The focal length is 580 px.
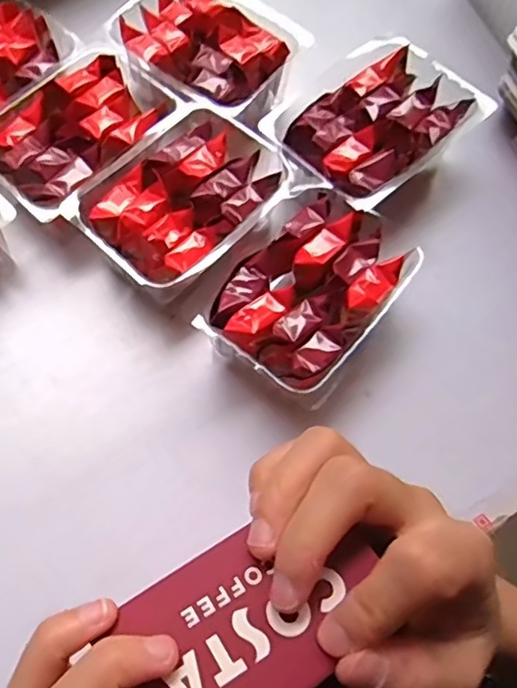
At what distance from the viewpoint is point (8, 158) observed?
0.349 meters

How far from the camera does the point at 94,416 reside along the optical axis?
1.073ft

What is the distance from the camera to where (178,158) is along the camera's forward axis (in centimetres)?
35.6

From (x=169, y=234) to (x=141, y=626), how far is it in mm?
220

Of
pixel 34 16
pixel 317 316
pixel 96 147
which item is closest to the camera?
pixel 317 316

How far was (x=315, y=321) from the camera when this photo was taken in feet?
1.016

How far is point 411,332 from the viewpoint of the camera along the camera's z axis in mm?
355

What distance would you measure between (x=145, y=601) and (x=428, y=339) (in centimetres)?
24.3

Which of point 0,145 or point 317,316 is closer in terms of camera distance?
point 317,316

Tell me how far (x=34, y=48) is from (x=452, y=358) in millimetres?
331

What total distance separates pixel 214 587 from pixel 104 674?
0.042 meters

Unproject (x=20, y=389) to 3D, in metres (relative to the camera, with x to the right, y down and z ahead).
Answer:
(-0.142, 0.027, 0.330)

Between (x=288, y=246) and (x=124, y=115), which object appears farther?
(x=124, y=115)

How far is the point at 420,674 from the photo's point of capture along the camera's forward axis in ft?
0.535

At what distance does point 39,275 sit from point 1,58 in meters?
0.140

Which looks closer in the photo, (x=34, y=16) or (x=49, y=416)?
(x=49, y=416)

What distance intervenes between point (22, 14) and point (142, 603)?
39.0 centimetres

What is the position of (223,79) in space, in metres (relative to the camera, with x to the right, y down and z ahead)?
(-0.024, -0.167, 0.381)

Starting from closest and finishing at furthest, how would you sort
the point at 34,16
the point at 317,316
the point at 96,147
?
1. the point at 317,316
2. the point at 96,147
3. the point at 34,16

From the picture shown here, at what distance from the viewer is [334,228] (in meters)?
0.334

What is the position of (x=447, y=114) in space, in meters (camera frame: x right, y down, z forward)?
(0.112, -0.137, 0.375)

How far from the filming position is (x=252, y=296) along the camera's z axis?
12.55 inches

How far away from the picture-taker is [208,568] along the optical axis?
0.179m
